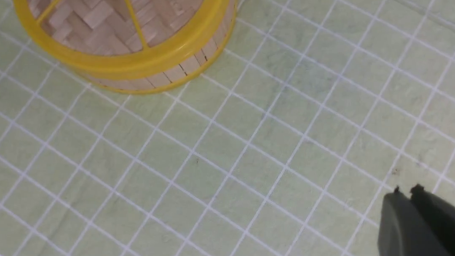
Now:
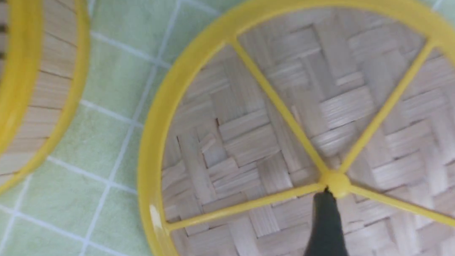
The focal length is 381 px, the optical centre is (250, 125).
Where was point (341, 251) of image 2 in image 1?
on the gripper
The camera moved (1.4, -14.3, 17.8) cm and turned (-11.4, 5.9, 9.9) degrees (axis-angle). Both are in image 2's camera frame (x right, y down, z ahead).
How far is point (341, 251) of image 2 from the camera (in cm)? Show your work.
Match in image 1: it moves with the camera, so can't triangulate
Depth by eye ≈ 9.0 cm
